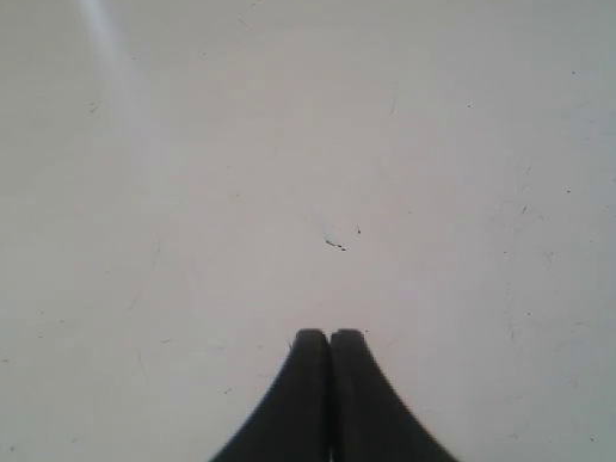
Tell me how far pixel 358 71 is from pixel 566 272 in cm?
24.5

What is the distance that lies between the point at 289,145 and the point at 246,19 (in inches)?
8.86

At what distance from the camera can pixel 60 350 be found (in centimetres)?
29.6

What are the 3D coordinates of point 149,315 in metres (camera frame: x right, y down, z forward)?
(-0.081, 0.043, 0.305)

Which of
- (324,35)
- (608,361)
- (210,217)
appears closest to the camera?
(608,361)

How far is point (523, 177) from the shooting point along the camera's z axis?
351mm

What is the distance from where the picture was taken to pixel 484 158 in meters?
0.368

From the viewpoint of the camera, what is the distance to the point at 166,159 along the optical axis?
405 mm

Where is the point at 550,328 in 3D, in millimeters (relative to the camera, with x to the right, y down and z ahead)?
(112, 45, 272)

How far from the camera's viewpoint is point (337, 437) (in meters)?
0.091

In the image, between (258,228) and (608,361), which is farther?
(258,228)

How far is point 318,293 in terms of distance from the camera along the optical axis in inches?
11.88

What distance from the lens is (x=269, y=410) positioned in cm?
8.7

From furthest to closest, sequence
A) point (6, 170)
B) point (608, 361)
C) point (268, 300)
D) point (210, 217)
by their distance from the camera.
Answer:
point (6, 170)
point (210, 217)
point (268, 300)
point (608, 361)

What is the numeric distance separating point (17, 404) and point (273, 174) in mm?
190

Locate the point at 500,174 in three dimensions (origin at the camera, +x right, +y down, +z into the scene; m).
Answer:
(0.117, -0.034, 0.355)

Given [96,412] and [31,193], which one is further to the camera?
[31,193]

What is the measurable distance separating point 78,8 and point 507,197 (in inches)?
20.11

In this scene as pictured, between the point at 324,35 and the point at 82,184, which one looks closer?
the point at 82,184

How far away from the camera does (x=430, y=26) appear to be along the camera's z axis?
513 mm

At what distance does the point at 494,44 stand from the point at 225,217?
0.278 metres

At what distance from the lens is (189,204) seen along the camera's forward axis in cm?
36.6

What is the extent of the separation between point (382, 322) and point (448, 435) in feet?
0.200
